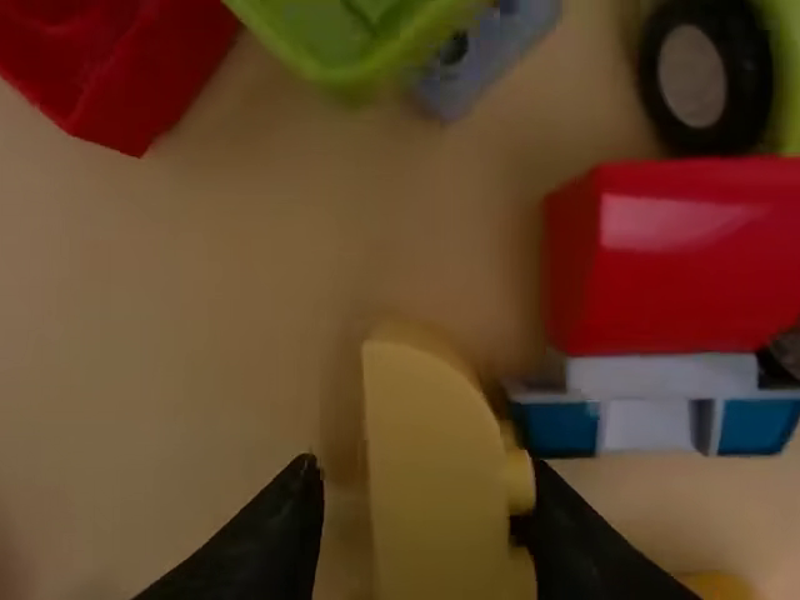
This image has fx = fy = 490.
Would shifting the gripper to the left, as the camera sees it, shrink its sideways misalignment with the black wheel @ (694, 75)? no
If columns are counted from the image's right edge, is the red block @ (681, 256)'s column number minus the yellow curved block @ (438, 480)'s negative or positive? negative
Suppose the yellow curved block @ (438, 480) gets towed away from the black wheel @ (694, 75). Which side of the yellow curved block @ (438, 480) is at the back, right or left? right
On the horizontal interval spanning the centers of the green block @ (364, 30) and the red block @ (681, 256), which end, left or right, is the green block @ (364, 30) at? left
